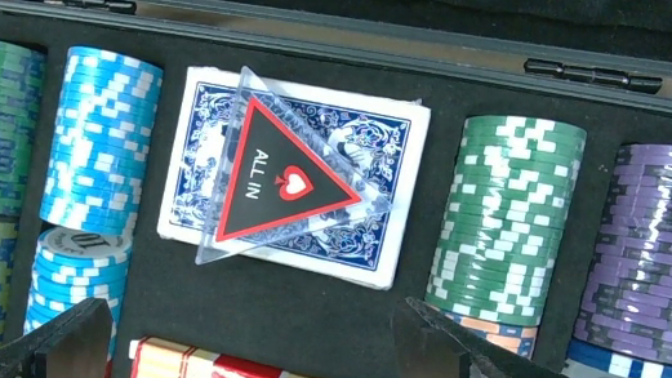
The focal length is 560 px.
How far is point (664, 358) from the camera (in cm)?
17.3
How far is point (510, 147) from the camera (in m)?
0.18
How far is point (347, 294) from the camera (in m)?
0.21
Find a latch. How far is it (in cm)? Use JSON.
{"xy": [609, 78], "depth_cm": 18.5}
